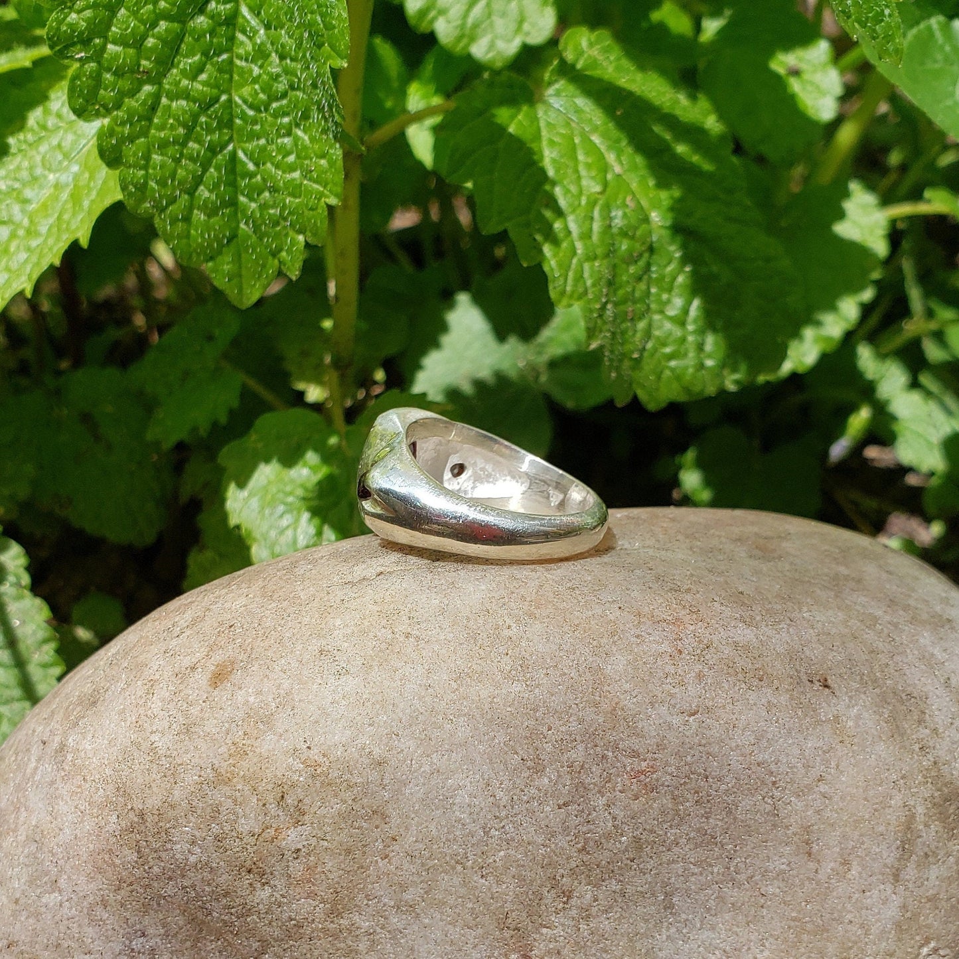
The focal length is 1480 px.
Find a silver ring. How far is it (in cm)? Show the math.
Location: (470, 493)
Endpoints: (361, 460), (604, 531)
Size in the image = √((604 - 361)² + (531 - 460)²) = 253 px
True size ≈ 2.5 cm
Distance from the camera = focal length × true size / size in the image = 1480 × 2.5 / 253 = 14.6 cm
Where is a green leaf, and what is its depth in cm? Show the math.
Location: (629, 219)
Endpoints: (506, 77), (767, 377)
Size in the image = √((767 - 506)² + (377 - 77)²) = 398 px
True size ≈ 4.3 cm
Distance from the camera = focal length × true size / size in the image = 1480 × 4.3 / 398 = 16.0 cm
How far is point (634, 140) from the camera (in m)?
0.16
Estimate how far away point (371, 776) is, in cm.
12.9
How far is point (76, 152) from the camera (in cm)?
15.7
